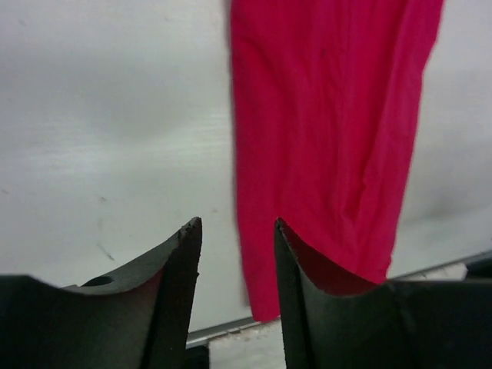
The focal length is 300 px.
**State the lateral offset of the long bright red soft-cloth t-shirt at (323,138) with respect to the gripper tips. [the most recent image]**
72 millimeters right

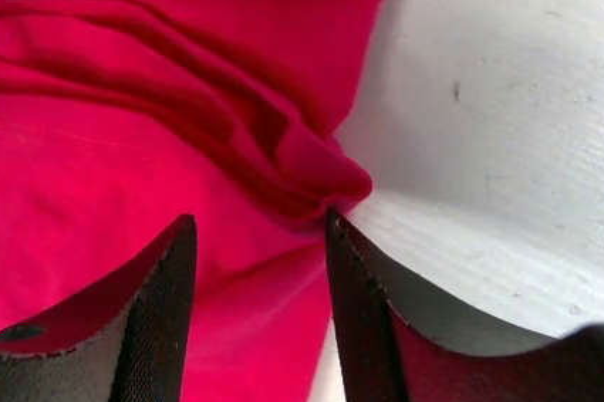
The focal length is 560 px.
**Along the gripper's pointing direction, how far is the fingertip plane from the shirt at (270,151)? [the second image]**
12 millimeters

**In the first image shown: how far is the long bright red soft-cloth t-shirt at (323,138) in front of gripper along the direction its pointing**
125 millimeters

